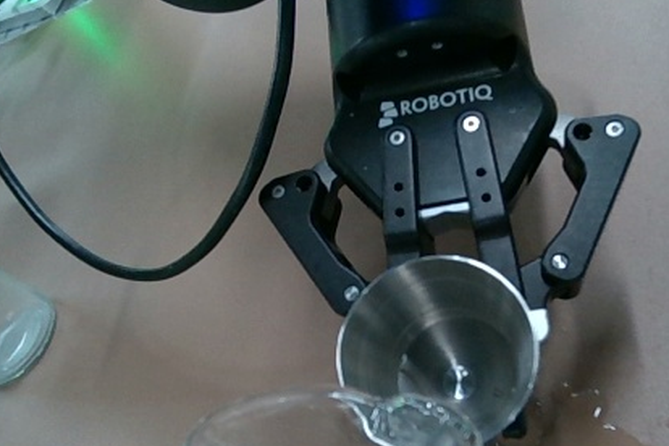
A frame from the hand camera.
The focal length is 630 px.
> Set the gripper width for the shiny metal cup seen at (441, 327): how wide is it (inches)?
about 2.0 inches
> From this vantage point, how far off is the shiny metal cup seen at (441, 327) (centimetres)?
about 17.8 centimetres
